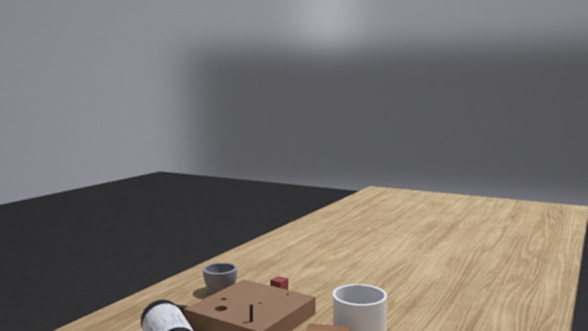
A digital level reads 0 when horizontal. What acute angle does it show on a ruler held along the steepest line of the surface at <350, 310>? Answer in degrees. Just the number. 90
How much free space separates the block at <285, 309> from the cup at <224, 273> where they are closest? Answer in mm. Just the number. 14
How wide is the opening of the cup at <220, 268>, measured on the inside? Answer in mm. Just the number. 42
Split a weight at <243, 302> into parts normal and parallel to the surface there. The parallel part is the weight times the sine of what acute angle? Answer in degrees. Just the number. 0
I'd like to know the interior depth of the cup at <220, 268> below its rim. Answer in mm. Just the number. 33
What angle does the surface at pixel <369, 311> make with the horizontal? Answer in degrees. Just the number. 90
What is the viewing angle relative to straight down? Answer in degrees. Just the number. 81
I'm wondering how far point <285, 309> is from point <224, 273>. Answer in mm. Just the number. 130
